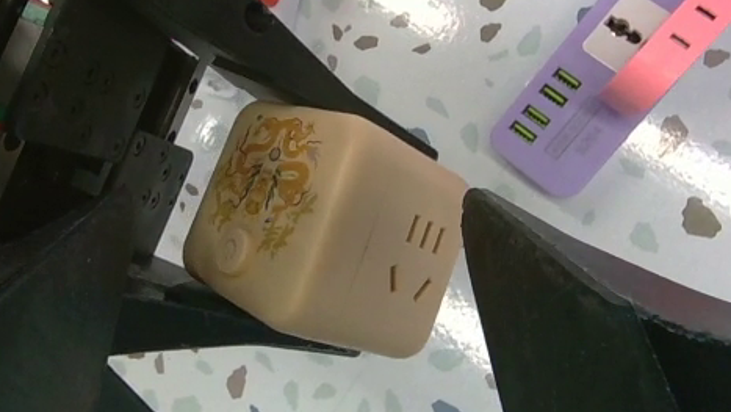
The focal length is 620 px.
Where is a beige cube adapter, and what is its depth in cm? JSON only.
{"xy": [326, 231], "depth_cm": 14.7}
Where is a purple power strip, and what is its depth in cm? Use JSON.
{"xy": [583, 132], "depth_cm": 28.0}
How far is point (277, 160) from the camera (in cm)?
16.5
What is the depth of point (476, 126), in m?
0.33
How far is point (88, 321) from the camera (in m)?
0.12
